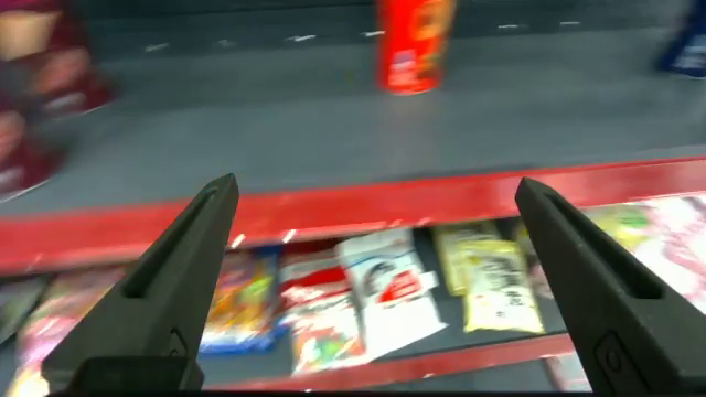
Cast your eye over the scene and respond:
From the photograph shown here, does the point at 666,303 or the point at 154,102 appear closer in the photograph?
the point at 666,303

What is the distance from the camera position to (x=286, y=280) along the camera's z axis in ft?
2.22

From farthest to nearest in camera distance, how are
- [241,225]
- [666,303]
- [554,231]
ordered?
1. [241,225]
2. [554,231]
3. [666,303]

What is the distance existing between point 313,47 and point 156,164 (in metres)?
0.29

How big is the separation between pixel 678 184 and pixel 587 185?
9.2 cm

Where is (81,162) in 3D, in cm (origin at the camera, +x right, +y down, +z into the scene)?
(-24.9, -4.1, 32.7)

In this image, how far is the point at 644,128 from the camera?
13.95 inches

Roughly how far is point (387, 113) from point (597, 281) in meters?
0.32

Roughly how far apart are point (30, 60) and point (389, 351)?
1.986 ft

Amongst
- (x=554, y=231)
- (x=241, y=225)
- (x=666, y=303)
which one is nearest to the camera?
(x=666, y=303)

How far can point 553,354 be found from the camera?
664 millimetres

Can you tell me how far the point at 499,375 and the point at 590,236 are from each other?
3.395ft

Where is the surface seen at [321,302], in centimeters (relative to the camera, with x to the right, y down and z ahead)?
(-5.6, 17.0, 63.7)

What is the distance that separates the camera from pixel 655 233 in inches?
23.43

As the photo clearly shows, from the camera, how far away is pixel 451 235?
76.5 cm

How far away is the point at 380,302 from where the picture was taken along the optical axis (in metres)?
0.64

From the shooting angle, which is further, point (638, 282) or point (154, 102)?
point (154, 102)

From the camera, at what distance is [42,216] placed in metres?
0.28

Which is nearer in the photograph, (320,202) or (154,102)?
(320,202)

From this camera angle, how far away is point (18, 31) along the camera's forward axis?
1.056 ft

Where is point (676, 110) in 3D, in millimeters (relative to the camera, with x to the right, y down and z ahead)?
(342, -102, 378)

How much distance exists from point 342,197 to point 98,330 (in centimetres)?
23.7

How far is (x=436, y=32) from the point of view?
0.36 metres
